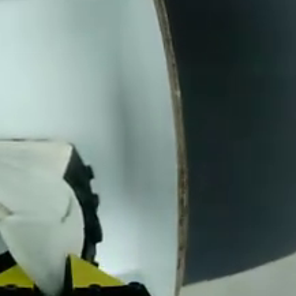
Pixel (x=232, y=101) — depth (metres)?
I'd say 0.293 metres.
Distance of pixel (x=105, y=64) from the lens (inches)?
9.6 inches, roughly.
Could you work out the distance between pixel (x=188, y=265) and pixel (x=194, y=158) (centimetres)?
Straight line: 12.1 centimetres.
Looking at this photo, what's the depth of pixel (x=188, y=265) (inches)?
Estimated at 12.1 inches.
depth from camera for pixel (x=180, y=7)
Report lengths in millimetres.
Maybe 263 millimetres.
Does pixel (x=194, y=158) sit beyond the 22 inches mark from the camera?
no
